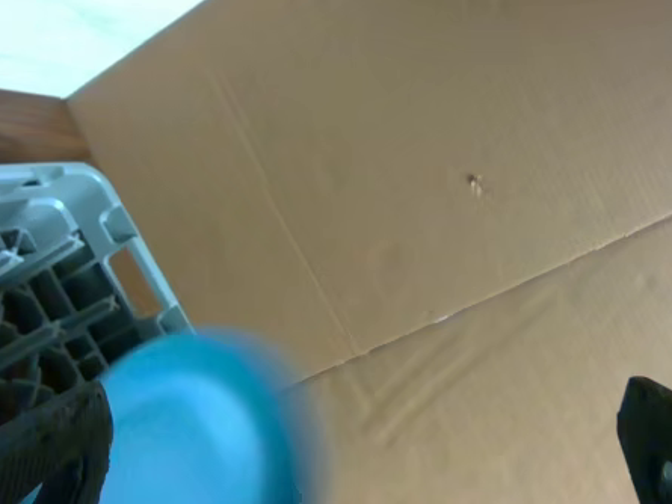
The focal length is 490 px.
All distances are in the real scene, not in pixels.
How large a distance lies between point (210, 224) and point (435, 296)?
0.862 ft

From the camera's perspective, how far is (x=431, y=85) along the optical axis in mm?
467

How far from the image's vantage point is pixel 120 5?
1.520 ft

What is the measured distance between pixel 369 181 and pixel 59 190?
0.274 meters

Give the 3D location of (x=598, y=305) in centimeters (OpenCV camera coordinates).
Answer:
(25.9, 5.3, 46.5)

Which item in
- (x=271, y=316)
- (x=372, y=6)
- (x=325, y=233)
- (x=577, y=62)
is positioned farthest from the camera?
(x=271, y=316)

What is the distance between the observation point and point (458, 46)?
45.4cm

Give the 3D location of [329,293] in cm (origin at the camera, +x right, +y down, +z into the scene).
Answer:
(-0.5, 4.5, 54.0)

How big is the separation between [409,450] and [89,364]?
343mm

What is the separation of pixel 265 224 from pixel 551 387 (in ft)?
1.147

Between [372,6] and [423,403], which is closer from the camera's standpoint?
[372,6]

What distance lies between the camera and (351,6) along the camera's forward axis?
0.475m

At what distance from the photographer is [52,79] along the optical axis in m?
0.533

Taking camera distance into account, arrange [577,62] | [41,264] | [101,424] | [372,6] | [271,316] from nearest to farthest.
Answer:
[101,424] → [41,264] → [577,62] → [372,6] → [271,316]

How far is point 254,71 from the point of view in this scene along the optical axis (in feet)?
1.688

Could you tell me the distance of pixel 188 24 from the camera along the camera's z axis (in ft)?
1.724

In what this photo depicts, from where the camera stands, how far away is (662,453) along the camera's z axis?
0.078 m

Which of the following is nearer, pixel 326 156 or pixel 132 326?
pixel 132 326

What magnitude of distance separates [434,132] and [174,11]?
29.7cm

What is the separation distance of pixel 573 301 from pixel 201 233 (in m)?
0.405

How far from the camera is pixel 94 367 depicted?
1.362 feet

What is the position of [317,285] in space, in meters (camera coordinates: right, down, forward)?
(-0.019, 0.037, 0.542)

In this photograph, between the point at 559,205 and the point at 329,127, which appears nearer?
the point at 559,205
